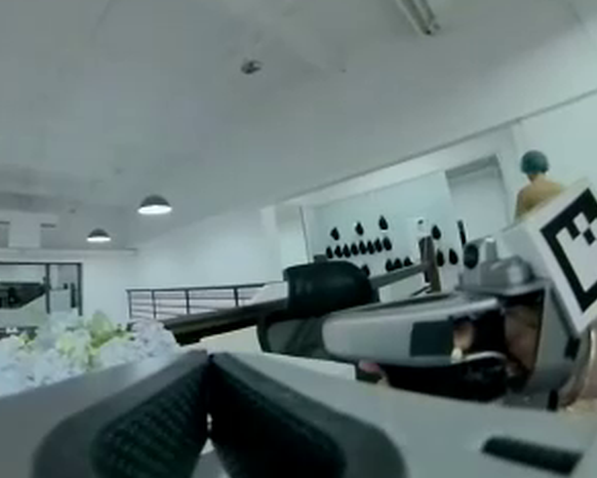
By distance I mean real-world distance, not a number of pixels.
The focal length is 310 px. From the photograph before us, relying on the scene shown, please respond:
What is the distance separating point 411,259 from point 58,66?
5830 mm

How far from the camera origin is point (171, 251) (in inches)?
217.97

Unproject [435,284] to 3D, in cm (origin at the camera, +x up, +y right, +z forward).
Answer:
(-50.9, 152.5, 347.2)

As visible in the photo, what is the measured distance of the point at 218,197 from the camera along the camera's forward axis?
480.1 cm

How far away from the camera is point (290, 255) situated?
18.365ft

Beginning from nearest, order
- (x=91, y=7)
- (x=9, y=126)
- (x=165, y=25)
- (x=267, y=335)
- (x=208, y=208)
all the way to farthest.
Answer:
(x=267, y=335)
(x=91, y=7)
(x=165, y=25)
(x=9, y=126)
(x=208, y=208)

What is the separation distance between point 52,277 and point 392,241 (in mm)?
6243

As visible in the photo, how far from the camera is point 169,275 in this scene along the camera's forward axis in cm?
549.5

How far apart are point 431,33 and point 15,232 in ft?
23.624

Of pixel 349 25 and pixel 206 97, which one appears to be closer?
pixel 349 25

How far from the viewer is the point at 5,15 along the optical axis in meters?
1.447

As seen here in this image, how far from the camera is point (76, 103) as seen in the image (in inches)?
115.97

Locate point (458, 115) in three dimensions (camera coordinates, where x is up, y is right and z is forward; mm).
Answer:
(1257, 1777, 3155)

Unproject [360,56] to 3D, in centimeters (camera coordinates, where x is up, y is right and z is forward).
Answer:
(224.2, 87.0, 355.6)

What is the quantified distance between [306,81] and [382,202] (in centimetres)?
257.8

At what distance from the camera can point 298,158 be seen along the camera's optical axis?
4113 mm

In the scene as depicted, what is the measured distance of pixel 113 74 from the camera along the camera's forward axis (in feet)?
8.993

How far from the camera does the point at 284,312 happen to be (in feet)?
3.289

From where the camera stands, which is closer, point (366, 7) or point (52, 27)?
point (52, 27)

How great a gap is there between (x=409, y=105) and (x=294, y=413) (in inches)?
152.42

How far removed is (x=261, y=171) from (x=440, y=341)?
4.399 m

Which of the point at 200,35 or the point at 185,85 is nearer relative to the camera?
the point at 200,35

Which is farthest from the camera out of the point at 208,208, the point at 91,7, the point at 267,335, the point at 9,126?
the point at 208,208
